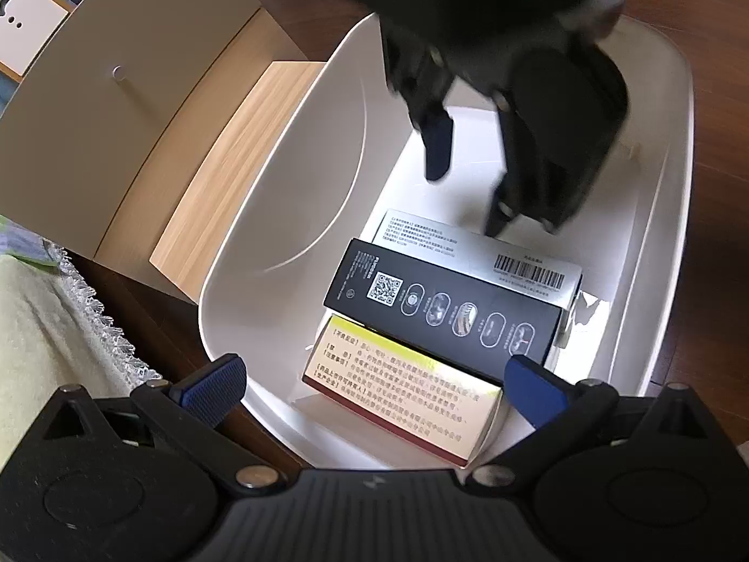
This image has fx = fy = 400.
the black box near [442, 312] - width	4.4 centimetres
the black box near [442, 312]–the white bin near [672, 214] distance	12.6 centimetres
